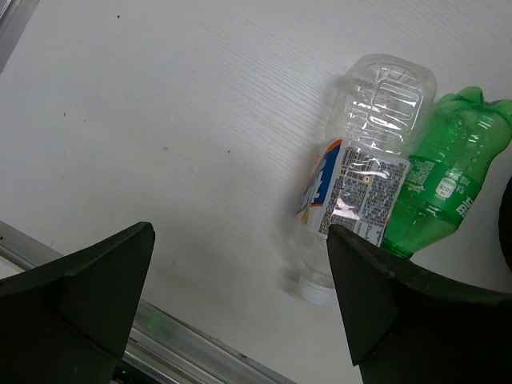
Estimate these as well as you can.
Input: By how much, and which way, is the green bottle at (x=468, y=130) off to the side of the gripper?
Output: right 171 mm
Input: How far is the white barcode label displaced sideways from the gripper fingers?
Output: right 88 mm
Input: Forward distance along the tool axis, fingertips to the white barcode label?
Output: 69 mm
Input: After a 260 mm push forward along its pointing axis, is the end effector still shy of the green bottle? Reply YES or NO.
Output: NO
